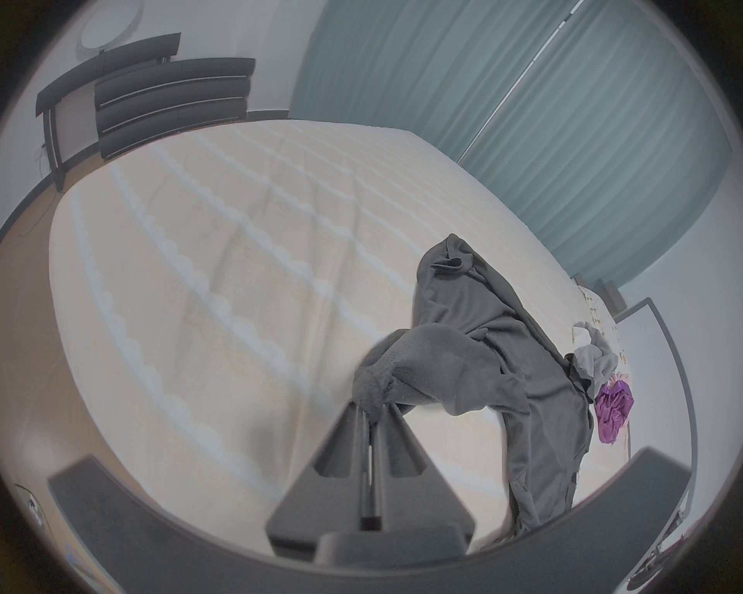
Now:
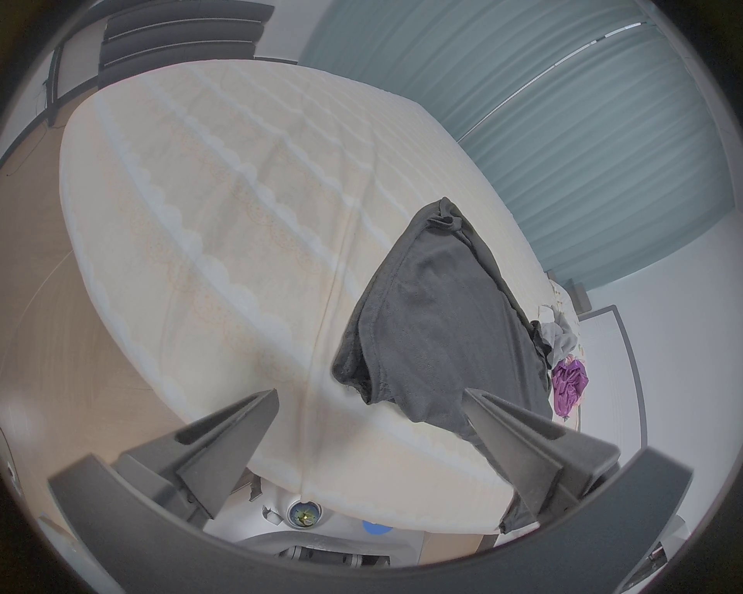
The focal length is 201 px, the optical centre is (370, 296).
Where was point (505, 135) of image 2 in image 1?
[502, 144]
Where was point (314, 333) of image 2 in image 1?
[285, 467]
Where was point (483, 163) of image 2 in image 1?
[488, 177]
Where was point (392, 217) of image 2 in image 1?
[379, 291]
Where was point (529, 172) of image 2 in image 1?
[535, 177]
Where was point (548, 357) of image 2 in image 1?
[588, 390]
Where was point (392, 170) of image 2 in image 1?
[380, 224]
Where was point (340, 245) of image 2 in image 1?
[310, 354]
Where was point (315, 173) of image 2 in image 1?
[279, 261]
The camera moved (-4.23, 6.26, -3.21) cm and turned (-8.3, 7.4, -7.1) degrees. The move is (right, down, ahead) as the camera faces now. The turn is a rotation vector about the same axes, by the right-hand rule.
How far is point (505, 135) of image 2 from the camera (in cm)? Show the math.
Same point in image 1: (502, 144)
Lens distortion: too large to triangulate
Estimated depth ≈ 96.8 cm
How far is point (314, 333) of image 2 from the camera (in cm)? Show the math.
Same point in image 1: (285, 467)
Lens distortion: too large to triangulate
Estimated depth ≈ 13.9 cm
